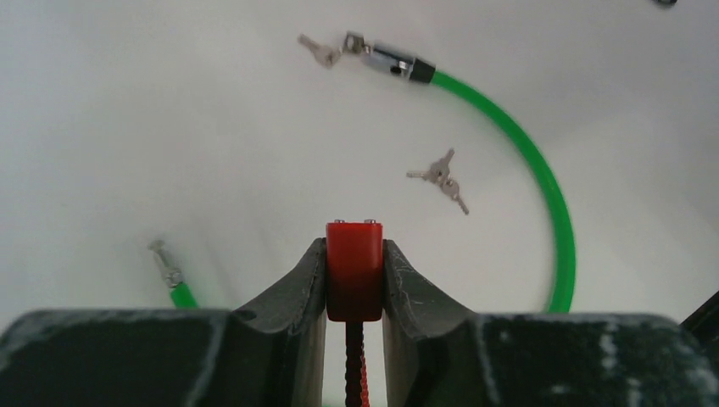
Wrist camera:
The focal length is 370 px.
From the viewpoint of this photo, the point at 47,217 is 23.4 cm away.
In this image, the depth of the point at 8,191 is roughly 23.6 cm.
The depth at the point at 524,125 is 33.2 cm.
The image puts the point at 372,287 at a depth of 11.2 cm.
In terms of distance to the camera, between the point at 371,116 and the point at 18,345 the larger belongs to the point at 371,116.
In this image, the depth of the point at 220,242 is roughly 24.8 cm.
As the crow flies, the point at 18,345 to the point at 8,191 is 28.6 cm.
